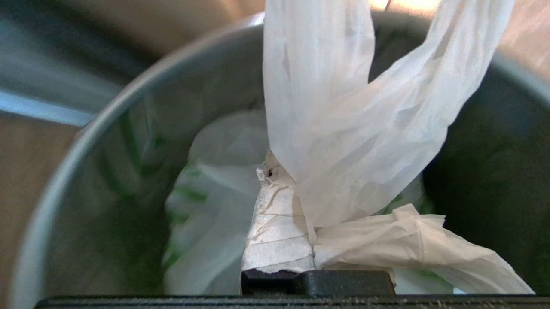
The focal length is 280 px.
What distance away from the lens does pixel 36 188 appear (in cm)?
42.7

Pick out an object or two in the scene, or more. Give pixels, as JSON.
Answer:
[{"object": "bin", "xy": [108, 142]}, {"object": "bag", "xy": [343, 128]}]

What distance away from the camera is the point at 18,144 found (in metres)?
0.424

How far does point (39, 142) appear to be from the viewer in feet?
1.381

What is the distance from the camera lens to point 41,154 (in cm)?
42.2
